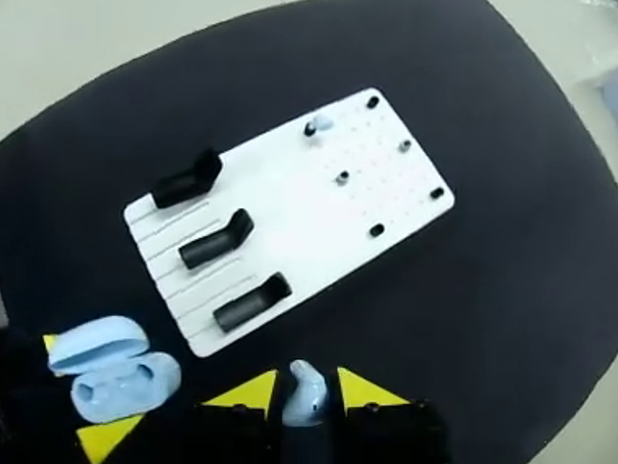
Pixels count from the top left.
deeper of the open case near column 118, row 373 and the white board near column 354, row 205:
the white board
the white board near column 354, row 205 ↔ the open case near column 118, row 373 distance:
25 cm
camera distance difference the spot at column 525, row 188 vs the spot at column 61, row 300:
10 cm
depth of the spot at column 501, row 83:
41 cm
sensor-to-spot at column 416, row 339 distance:
30 cm
